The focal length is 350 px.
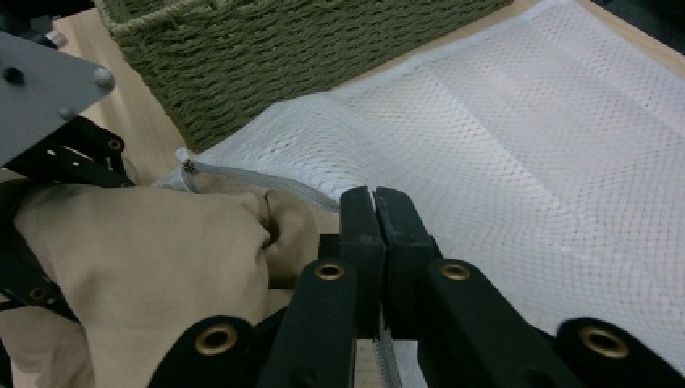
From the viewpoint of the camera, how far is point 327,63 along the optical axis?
301 mm

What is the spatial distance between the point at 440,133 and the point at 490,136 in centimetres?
4.1

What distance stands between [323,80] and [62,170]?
21.3cm

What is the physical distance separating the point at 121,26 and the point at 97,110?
171mm

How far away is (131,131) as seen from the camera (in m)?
0.311

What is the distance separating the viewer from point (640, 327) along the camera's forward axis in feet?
0.707

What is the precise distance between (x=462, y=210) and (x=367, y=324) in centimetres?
19.7

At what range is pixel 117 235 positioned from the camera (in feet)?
0.443

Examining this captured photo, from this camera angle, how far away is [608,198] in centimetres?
26.1

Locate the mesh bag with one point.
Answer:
[524, 162]

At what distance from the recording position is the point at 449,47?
34.8 cm

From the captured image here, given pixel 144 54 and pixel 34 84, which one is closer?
pixel 34 84

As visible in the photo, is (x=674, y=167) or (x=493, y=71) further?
(x=493, y=71)

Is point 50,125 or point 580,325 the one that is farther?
point 50,125

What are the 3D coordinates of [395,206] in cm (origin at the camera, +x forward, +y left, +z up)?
(9.5, -1.4, -0.3)

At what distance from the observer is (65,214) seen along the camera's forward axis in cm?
14.4

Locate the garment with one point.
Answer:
(162, 249)

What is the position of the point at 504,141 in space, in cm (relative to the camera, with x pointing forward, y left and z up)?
(29.0, -13.5, 4.3)

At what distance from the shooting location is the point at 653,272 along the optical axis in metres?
0.232
